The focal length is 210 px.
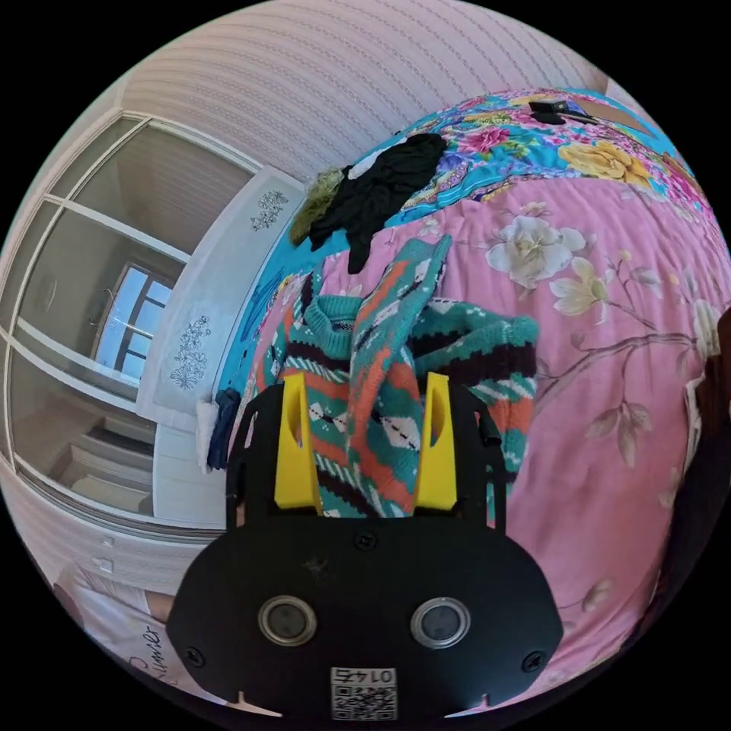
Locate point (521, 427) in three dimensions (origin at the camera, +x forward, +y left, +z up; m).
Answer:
(0.144, -0.126, -0.044)

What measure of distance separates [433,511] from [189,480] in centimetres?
180.1

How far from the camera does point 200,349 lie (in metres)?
1.002

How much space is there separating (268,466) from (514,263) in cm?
30.9

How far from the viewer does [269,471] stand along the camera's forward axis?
0.067 meters

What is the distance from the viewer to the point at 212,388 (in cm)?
105.3

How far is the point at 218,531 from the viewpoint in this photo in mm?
1192

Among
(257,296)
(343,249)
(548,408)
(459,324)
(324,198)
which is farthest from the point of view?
(257,296)

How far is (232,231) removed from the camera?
103.6 centimetres

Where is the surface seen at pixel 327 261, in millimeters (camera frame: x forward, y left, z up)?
(554, 111, 317)

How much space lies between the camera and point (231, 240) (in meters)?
1.041

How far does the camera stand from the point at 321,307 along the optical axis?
0.362m

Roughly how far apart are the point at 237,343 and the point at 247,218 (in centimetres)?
87.2

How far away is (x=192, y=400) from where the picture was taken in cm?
98.3

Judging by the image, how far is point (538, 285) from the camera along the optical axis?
18.0cm

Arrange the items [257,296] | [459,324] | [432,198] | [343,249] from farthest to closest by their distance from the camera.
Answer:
[257,296] → [343,249] → [432,198] → [459,324]

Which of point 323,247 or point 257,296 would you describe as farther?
point 257,296

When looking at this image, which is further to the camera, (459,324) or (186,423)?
(186,423)

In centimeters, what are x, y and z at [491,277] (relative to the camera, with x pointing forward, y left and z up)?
(22.7, -15.7, 12.1)

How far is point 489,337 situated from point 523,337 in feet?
0.097

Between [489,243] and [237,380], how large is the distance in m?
1.028

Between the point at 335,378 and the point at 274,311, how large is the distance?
1.848 ft

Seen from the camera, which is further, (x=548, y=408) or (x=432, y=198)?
(x=432, y=198)
